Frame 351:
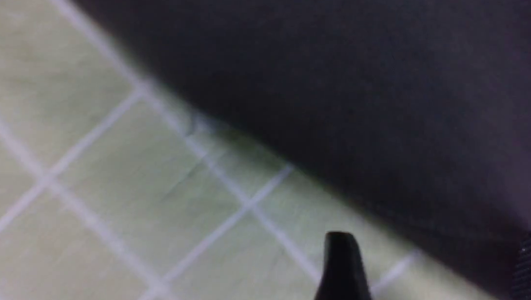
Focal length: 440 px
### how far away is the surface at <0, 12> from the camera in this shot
13.8 cm

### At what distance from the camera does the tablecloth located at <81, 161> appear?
14.5 cm

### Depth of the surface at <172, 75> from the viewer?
13.9 cm

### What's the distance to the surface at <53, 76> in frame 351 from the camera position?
14.1 cm

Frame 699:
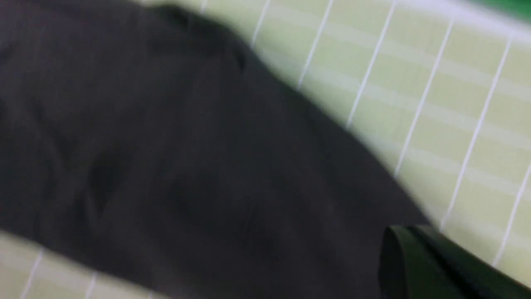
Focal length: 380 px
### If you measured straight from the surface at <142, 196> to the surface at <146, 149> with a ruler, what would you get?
3.7 cm

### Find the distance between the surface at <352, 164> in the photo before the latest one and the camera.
14.1 cm

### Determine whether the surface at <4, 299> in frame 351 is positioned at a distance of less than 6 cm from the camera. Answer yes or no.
no

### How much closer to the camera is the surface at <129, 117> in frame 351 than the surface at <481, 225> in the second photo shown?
14.6 cm

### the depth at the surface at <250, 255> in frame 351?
14.9 cm

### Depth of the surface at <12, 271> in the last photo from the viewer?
30.0 cm

